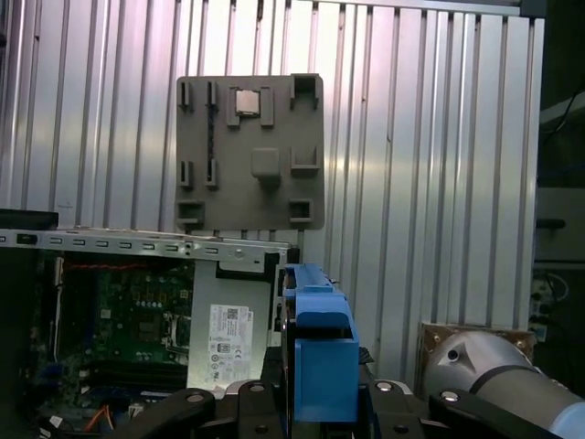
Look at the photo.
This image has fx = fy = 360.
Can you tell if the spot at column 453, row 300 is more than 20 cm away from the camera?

Yes

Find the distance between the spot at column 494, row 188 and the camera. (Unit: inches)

Approx. 21 in

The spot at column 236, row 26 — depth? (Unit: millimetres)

Approx. 523 mm

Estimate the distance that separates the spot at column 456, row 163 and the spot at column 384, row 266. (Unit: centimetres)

Approx. 18 cm

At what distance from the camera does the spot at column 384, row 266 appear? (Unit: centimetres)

Approx. 52 cm

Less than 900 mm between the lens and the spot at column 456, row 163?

Yes

